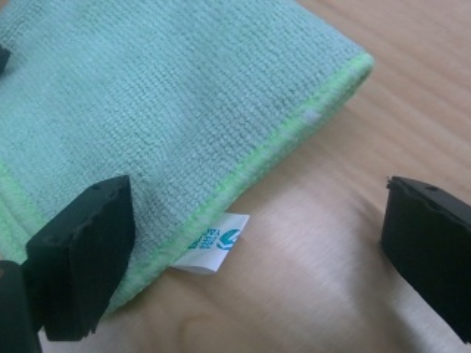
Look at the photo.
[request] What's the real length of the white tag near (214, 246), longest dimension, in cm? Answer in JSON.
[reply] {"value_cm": 2.6}
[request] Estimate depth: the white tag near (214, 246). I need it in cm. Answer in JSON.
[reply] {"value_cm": 9.1}
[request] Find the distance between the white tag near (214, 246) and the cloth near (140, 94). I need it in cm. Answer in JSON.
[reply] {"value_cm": 5.2}
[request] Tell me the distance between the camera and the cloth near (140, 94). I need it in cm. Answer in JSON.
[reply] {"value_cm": 10.0}
